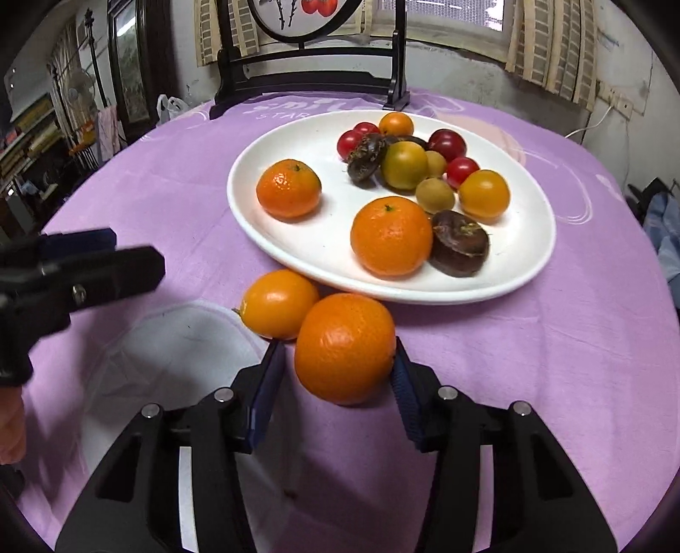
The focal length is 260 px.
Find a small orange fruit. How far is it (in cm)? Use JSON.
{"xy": [345, 346], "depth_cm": 8.9}
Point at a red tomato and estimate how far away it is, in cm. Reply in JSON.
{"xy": [350, 139], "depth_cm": 21.1}
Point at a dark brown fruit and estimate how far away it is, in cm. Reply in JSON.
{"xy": [461, 243], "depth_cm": 13.2}
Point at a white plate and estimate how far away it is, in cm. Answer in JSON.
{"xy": [315, 246], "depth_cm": 16.0}
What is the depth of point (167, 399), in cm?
10.8
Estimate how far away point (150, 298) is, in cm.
14.8
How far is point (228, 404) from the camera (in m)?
0.069
